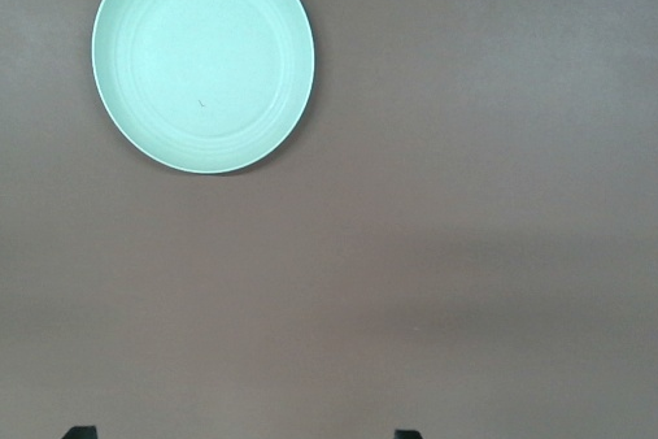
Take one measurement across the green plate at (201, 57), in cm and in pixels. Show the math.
Physical size ≈ 23.0 cm
Opposite edges: (91, 59), (314, 59)
Size in pixels = 314 - 91 = 223 px
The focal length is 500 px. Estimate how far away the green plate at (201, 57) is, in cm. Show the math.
Distance = focal length × physical size / size in pixels = 500 × 23.0 / 223 = 51.6 cm
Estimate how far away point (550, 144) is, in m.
0.556
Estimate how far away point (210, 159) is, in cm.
55.1
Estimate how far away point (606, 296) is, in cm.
60.4
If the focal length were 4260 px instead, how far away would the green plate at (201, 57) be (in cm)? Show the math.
Distance = focal length × physical size / size in pixels = 4260 × 23.0 / 223 = 439.4 cm
